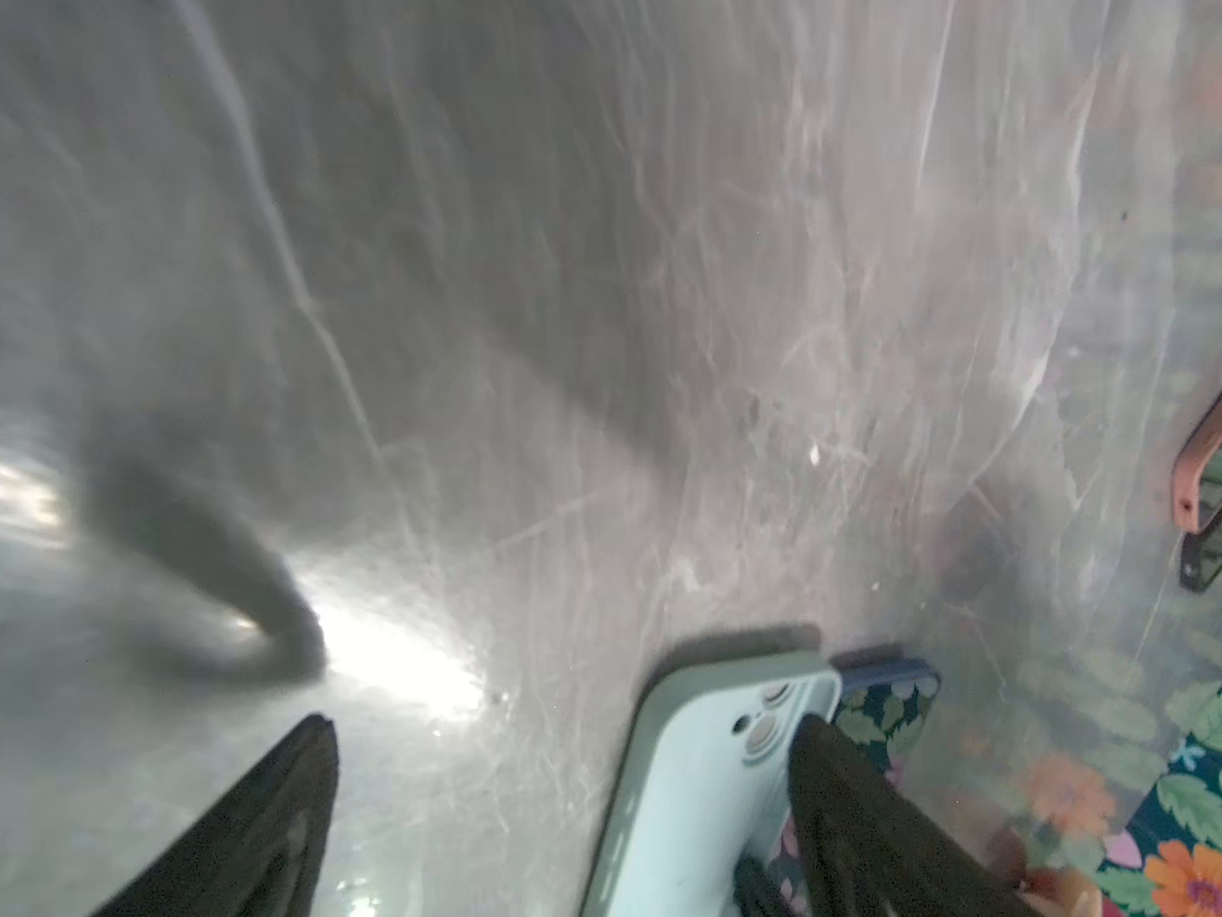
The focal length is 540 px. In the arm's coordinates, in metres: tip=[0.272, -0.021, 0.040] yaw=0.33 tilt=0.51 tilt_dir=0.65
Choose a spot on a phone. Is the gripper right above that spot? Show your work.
Phone: at (703, 807)
Spot straight below the gripper: (495, 639)
Error right in the image ≈ 0.071 m
Error up in the image ≈ -0.089 m
Image right, in the arm's axes = (cos(yaw), sin(yaw)) = (cos(0.33), sin(0.33)) = (0.946, 0.324)
Image up, in the arm's axes = (-sin(yaw), cos(yaw)) = (-0.324, 0.946)
Move = error right × image right + error up × image up = 0.071 × (0.946, 0.324) + (-0.089) × (-0.324, 0.946) = (0.096, -0.061) m
New position = tip + move = (0.272, -0.021) + (0.096, -0.061) = (0.368, -0.082) m
Length of the move = √(0.096² + (-0.061)²) = 0.114 m
Lined up (within 0.02 m)? 0.114 ≥ 0.02, so no
